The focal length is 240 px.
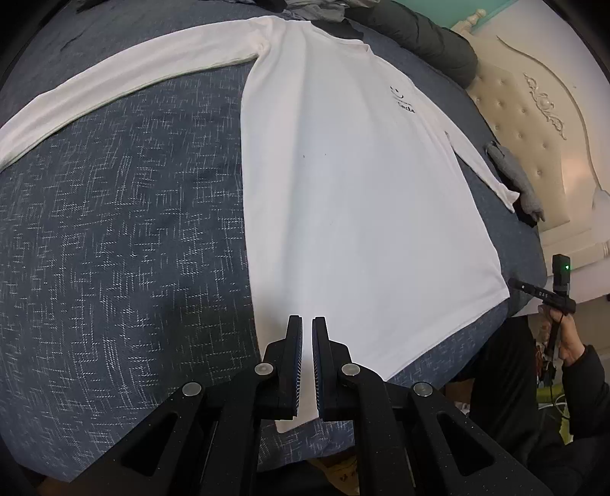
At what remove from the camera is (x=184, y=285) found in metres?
0.147

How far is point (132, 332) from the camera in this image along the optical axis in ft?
0.401

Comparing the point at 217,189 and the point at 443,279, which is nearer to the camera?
the point at 217,189

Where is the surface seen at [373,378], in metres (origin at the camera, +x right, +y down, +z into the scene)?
(0.023, 0.039, 0.070)

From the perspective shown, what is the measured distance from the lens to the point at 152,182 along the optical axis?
15.1cm

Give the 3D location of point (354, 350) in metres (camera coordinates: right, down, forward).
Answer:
(0.043, 0.076, 0.189)

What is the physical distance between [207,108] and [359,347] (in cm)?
26.7

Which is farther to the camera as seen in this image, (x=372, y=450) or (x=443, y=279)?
(x=443, y=279)

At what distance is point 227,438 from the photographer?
4.4 cm

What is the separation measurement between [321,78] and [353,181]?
187 millimetres

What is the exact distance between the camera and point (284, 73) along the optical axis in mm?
238

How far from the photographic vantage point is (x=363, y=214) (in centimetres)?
23.2

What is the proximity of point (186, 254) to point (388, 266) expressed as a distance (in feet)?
0.607

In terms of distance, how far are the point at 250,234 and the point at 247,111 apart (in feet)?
0.445

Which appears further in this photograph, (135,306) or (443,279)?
(443,279)

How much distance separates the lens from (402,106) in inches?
14.38

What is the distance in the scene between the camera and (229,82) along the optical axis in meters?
0.201
